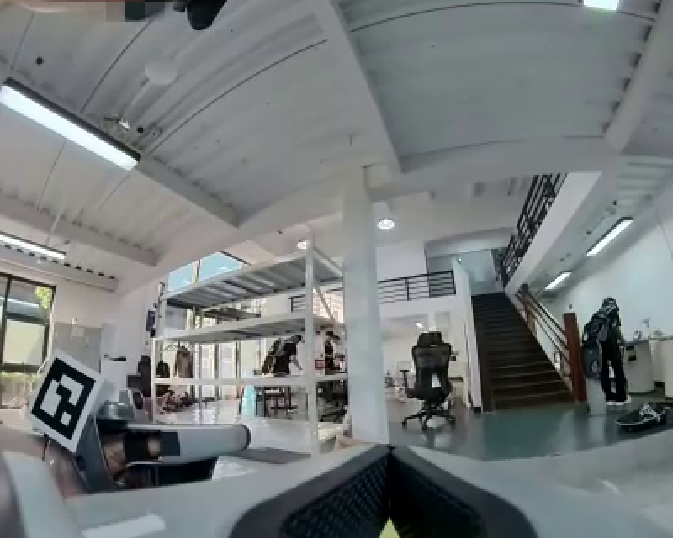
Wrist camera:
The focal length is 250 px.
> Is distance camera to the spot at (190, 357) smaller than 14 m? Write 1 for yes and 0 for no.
1
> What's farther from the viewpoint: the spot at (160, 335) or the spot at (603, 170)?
spot at (160, 335)
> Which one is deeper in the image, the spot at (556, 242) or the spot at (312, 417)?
spot at (556, 242)
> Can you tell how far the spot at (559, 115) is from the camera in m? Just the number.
1.49
